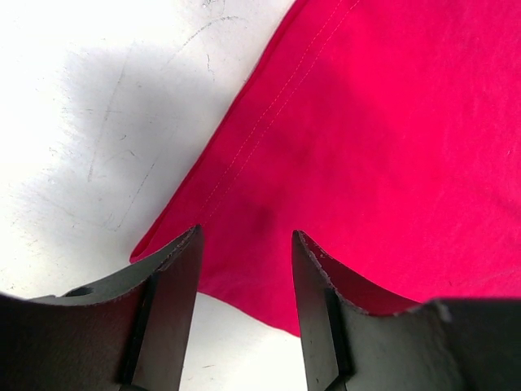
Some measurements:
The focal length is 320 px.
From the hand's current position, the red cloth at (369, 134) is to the right.
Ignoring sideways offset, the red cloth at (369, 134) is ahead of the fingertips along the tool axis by 75 mm.
